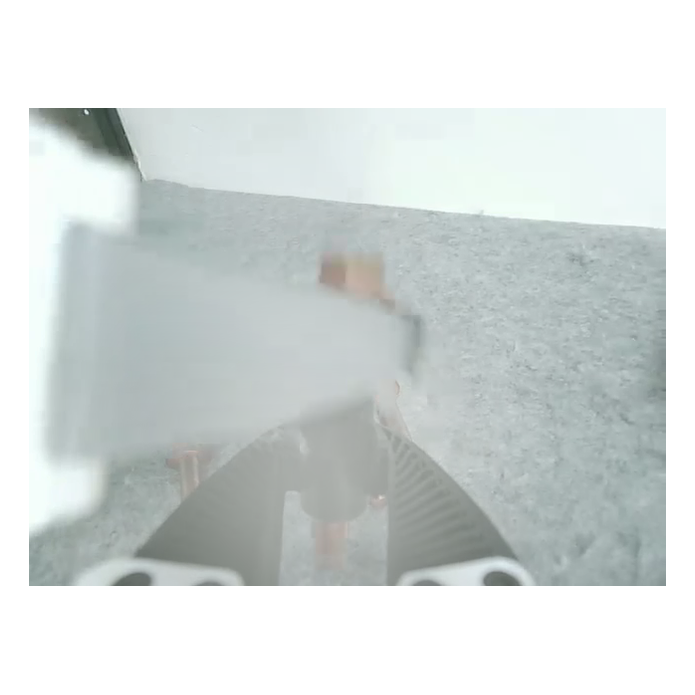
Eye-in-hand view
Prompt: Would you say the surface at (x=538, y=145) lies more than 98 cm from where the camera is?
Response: No

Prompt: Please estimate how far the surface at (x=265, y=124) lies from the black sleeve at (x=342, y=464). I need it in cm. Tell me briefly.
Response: Approximately 52.9 cm.

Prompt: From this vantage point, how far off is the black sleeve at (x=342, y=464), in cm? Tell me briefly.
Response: Looks like 11.0 cm.

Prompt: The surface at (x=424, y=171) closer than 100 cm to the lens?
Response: Yes

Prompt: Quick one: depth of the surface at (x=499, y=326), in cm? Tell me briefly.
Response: 29.7 cm or so.

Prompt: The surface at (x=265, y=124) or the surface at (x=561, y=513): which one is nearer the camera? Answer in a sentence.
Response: The surface at (x=561, y=513) is closer.

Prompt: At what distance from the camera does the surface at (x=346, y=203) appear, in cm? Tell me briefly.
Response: Depth: 52.8 cm.

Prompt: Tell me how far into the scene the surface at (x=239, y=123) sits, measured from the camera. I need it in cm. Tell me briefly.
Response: 55.5 cm.

